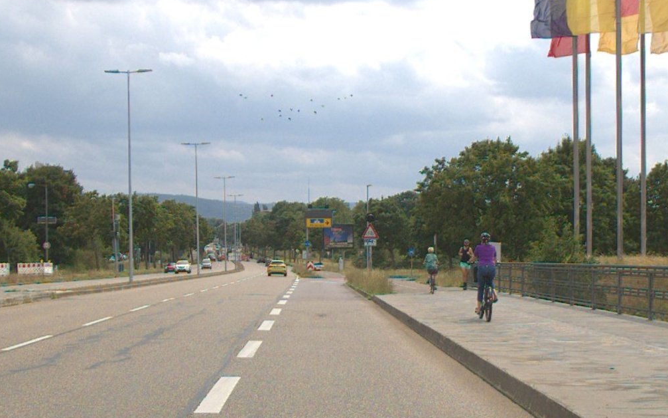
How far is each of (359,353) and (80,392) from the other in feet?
19.5

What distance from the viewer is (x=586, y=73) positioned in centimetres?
6290

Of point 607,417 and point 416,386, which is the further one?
point 416,386

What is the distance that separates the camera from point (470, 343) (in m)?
16.3

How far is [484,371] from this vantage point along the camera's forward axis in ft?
45.9

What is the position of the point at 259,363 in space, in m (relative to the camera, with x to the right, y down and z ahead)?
(-1.07, 2.12, 15.41)

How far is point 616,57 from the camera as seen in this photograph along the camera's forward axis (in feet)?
185

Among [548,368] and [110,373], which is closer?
[548,368]

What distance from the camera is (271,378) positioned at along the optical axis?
1349cm

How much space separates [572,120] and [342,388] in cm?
4919

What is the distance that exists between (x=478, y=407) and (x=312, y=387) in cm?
228

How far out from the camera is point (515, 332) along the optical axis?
59.6 ft

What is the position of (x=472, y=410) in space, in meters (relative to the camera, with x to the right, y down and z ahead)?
(1.41, 1.96, 10.88)

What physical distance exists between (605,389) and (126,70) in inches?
1818

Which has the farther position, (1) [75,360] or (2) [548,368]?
(1) [75,360]

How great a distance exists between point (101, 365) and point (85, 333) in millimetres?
5488

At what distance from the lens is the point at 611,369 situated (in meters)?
12.5

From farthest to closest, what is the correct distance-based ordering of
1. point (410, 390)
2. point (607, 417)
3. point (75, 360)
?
point (75, 360) → point (410, 390) → point (607, 417)

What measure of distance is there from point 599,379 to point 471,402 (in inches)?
55.3

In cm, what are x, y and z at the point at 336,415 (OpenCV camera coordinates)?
(3, 193, 1049)

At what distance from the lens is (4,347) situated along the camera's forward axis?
16.6 meters

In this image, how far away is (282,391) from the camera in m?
12.2

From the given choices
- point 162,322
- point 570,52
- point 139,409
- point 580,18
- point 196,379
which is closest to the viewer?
point 139,409
